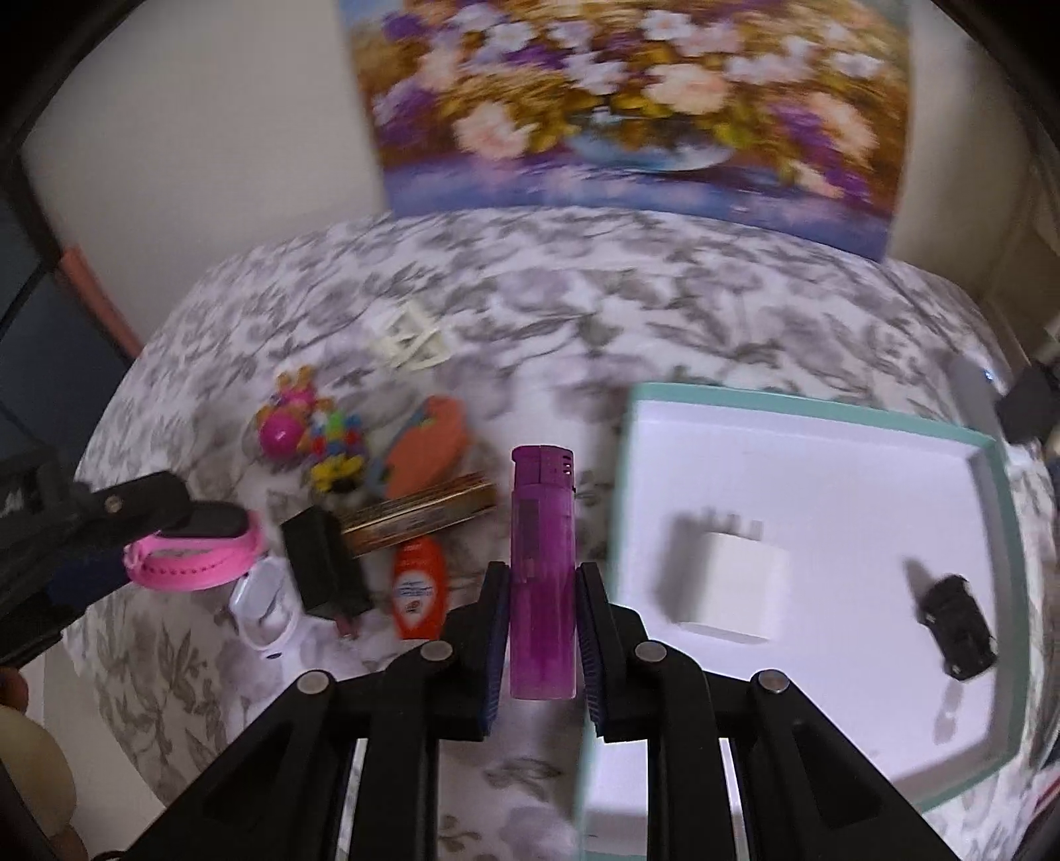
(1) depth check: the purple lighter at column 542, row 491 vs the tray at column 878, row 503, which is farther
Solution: The tray.
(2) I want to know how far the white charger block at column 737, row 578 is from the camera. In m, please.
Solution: Approximately 0.153 m.
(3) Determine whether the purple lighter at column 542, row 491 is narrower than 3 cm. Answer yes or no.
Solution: Yes.
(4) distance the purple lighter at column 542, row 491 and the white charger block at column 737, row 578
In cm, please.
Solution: Approximately 9.7 cm.
